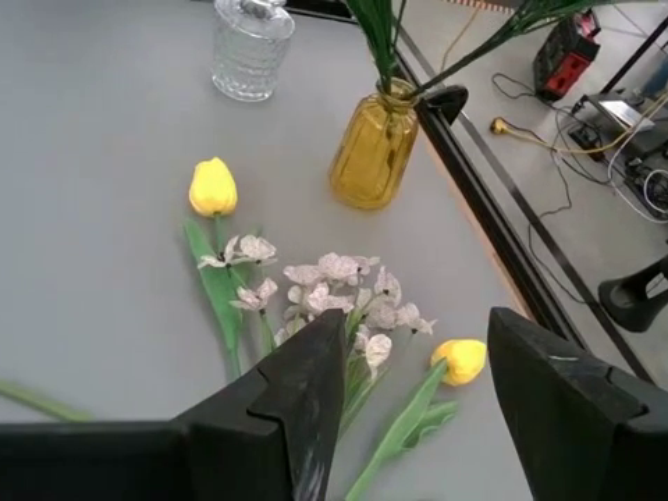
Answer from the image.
Input: Of the two, the surface at [10, 105] and the surface at [443, 433], which one is farther back?
A) the surface at [10, 105]
B) the surface at [443, 433]
Output: A
Input: I need the actual distance from the surface at [176, 217] to the surface at [10, 105], not the on-screen one.
A) 31 centimeters
B) 15 centimeters
C) 22 centimeters
Output: B
Input: Which one is less deep in the scene, the surface at [199, 89] or the surface at [176, 217]?
A) the surface at [199, 89]
B) the surface at [176, 217]
Output: B
Input: Now find how far the surface at [459, 169] is from the surface at [443, 433].
A) 122 centimeters
B) 59 centimeters
C) 29 centimeters
Output: C
Input: Is it the case that the surface at [459, 169] lies farther from the camera than the surface at [526, 153]?
A) Yes
B) No
Output: B
Input: How far is the surface at [372, 409] from me, looking through this camera?
A) 15 centimeters
B) 65 centimeters
C) 134 centimeters
D) 31 centimeters
Output: D
Input: Please give distance of the surface at [526, 153] from the surface at [372, 409].
A) 494 centimeters
B) 231 centimeters
Output: B
